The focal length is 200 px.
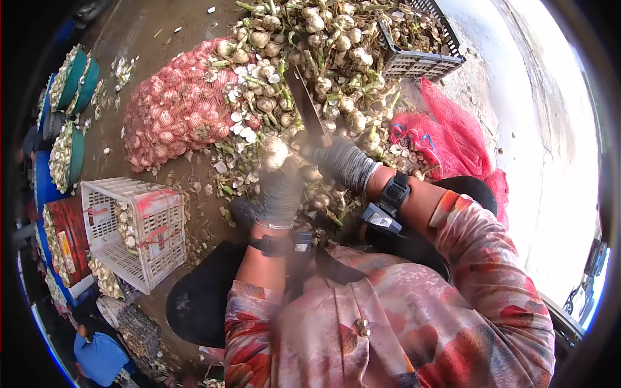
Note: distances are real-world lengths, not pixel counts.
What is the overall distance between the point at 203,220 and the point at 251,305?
0.538 metres

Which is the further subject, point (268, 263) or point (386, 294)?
point (268, 263)

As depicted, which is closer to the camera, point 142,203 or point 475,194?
point 475,194

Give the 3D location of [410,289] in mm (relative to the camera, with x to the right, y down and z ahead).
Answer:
(116, 108, 196)

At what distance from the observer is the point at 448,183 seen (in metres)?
0.334

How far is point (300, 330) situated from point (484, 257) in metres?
0.249

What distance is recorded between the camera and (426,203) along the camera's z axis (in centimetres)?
25.7

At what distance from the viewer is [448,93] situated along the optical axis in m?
0.587

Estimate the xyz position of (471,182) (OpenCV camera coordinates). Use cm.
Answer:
(31.0, -3.0, 29.2)

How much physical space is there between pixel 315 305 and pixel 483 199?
13.17 inches

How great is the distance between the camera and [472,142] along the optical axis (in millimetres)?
556

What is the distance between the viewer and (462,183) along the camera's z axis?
307 millimetres

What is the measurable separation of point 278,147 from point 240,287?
0.235m

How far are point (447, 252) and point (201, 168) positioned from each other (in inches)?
30.72

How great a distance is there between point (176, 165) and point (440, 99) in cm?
106.4

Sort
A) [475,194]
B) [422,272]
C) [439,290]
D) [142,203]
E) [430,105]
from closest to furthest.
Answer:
[439,290], [422,272], [475,194], [142,203], [430,105]

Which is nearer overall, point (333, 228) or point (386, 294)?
point (386, 294)

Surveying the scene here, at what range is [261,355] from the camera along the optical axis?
191 mm

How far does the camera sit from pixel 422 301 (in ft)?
0.566

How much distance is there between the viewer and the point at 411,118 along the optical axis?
56.9cm

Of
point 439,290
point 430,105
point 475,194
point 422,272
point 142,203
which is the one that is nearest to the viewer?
point 439,290

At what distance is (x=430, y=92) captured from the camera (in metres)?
0.549

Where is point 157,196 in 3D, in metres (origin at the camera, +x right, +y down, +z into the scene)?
(-0.535, -0.006, 0.535)
